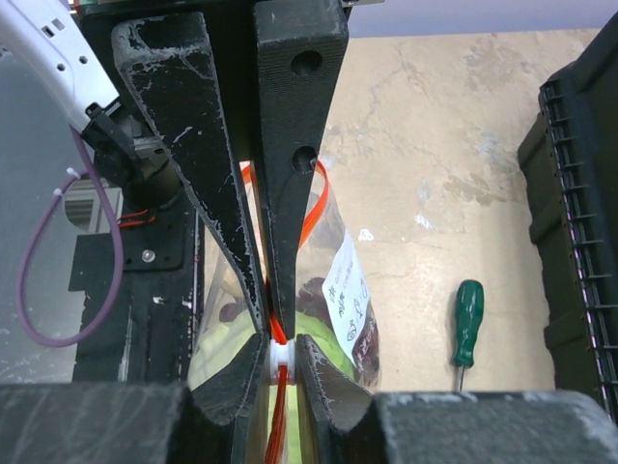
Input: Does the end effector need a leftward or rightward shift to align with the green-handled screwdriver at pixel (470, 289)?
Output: Right.
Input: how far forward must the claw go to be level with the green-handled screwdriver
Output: About 18.6 centimetres.
